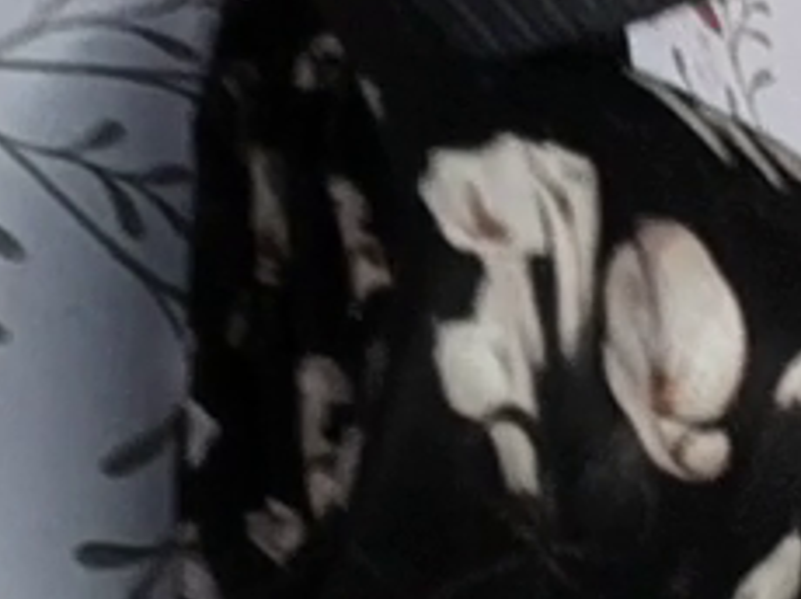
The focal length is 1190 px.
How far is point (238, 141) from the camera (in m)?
0.124
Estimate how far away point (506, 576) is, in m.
0.091
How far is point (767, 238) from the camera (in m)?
0.103
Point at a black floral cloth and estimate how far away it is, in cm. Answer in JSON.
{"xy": [551, 416], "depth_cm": 8.9}
